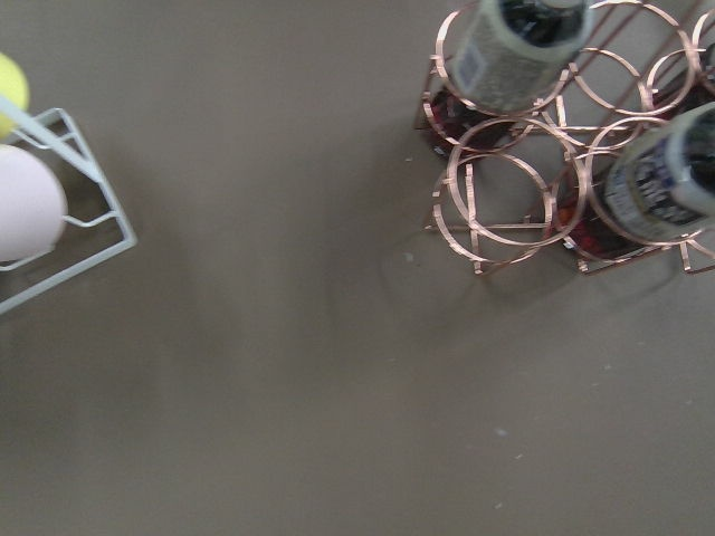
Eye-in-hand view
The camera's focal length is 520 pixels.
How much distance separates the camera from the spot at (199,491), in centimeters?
39.6 cm
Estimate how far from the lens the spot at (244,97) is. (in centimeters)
45.3 cm
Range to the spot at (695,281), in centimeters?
43.9 cm
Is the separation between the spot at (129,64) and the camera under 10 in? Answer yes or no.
No
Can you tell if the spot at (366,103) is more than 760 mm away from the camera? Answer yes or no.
No
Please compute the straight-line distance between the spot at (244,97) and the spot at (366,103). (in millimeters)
107 mm
